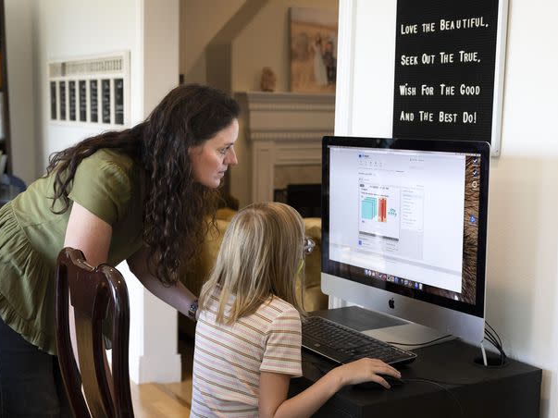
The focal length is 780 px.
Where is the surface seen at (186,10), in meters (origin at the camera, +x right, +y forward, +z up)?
(-0.61, 5.08, 1.30)

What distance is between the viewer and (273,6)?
5894mm

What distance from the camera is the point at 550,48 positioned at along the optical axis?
5.87 ft

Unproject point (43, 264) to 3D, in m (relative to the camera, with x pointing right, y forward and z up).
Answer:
(-0.56, 1.85, -0.13)

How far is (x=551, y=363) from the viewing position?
182 cm

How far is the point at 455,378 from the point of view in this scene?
173 cm

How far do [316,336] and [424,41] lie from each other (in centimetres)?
83

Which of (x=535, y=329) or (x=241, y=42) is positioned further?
(x=241, y=42)

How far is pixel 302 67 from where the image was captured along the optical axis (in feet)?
20.0

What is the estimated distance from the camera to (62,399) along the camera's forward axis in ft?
6.21

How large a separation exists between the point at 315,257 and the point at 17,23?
2790 millimetres

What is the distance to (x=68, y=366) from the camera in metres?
1.57

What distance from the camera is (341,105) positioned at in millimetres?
2391

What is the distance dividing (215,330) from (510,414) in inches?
27.1

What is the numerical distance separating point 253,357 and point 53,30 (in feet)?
12.1

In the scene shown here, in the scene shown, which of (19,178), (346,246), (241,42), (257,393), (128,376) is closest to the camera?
(128,376)

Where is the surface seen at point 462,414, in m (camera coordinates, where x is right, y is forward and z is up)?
(0.39, 1.70, -0.44)

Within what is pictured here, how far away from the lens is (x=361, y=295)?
2127 mm

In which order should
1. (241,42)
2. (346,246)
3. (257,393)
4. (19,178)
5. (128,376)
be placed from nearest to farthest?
(128,376) < (257,393) < (346,246) < (19,178) < (241,42)

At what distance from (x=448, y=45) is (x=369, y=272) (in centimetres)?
62

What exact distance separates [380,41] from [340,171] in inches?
16.5

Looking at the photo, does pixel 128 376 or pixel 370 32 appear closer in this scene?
pixel 128 376

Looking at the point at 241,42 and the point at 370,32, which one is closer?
the point at 370,32
